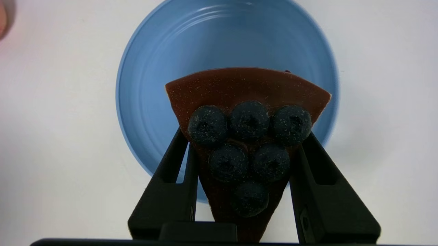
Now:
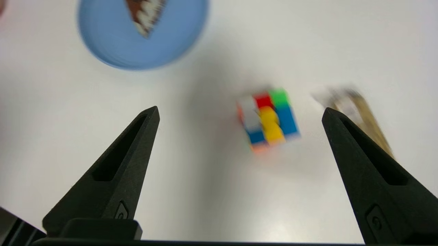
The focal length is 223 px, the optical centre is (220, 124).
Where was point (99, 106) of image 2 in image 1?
hidden
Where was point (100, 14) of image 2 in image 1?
[158, 68]
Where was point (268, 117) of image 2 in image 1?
out of view
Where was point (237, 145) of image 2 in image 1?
out of view
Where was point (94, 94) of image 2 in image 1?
[134, 191]
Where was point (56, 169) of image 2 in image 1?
out of view
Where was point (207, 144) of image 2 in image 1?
out of view
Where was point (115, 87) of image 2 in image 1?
hidden
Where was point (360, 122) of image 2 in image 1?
out of view
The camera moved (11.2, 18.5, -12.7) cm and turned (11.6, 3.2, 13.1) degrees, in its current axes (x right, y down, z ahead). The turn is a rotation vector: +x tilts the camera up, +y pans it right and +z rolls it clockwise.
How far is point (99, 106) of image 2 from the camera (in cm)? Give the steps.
In image 1: hidden, so can't triangulate
Depth ~ 33.5 cm
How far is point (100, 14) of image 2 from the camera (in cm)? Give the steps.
In image 1: (158, 68)
Lens distortion: small
Without the rotation = (158, 68) rotated by (-11.6, -3.2, -13.1) degrees = (140, 130)
Shift in y = 130 - 14 = 116 px
Pixels from centre = 130 - 124 = 6 px
Depth = (focal length * move down - pixels from centre * move ahead) / shift = (223 * 18.5 - 6 * (-12.7)) / 116 = (4125.5 - (-76.2)) / 116 = 4201.7 / 116 = 36.2 cm
